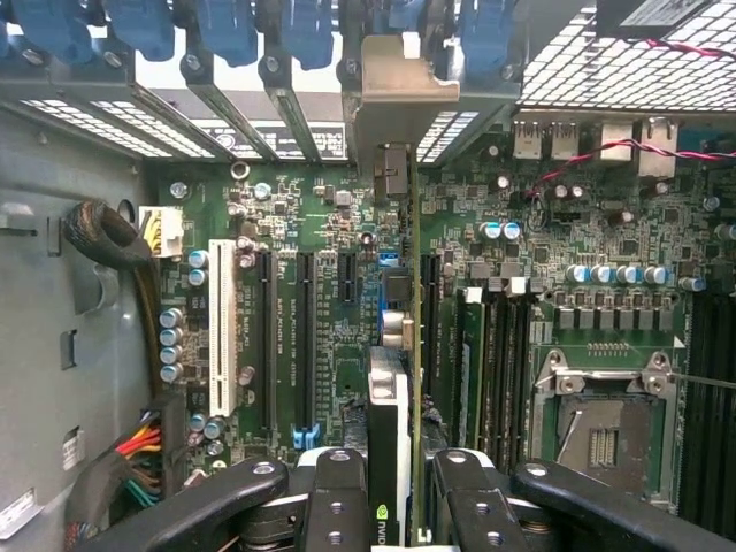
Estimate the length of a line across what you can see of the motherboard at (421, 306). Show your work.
True span ≈ 27.4 cm
Edge pixels: (162, 285), (689, 329)
Span in the image = sqrt((689 - 162)^2 + (329 - 285)^2) = 529 px
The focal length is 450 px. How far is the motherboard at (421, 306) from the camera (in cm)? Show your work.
Distance from the camera = focal length * true span / span in the image = 450 * 27.4 / 529 = 23.3 cm
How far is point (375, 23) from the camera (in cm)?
11.2
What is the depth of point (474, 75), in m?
0.118
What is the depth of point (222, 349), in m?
0.216
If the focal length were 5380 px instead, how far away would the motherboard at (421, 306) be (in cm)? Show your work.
Distance from the camera = focal length * true span / span in the image = 5380 * 27.4 / 529 = 278.7 cm
